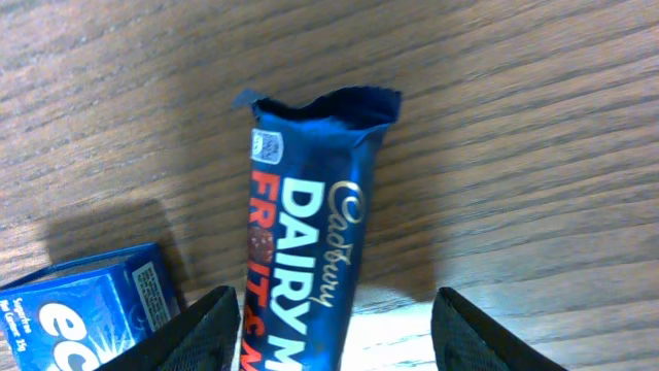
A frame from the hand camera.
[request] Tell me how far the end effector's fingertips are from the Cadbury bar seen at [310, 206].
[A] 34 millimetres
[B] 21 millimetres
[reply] A
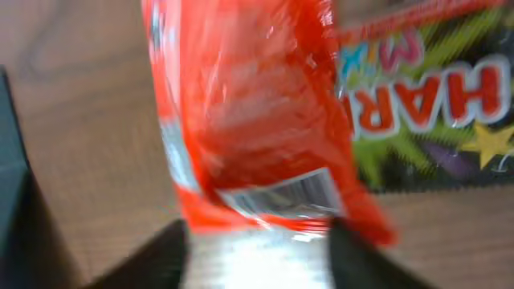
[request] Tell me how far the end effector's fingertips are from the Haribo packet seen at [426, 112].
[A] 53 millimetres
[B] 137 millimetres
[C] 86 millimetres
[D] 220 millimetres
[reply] C
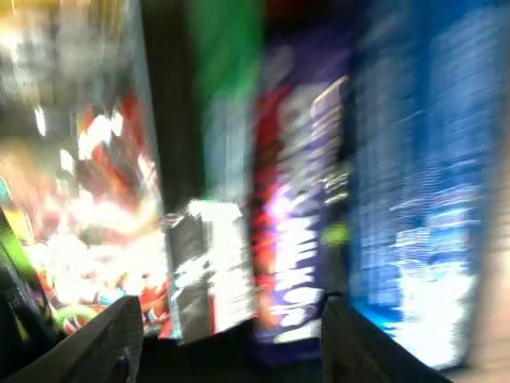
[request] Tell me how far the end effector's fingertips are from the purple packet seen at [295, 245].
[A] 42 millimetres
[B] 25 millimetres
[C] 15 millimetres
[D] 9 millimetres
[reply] A
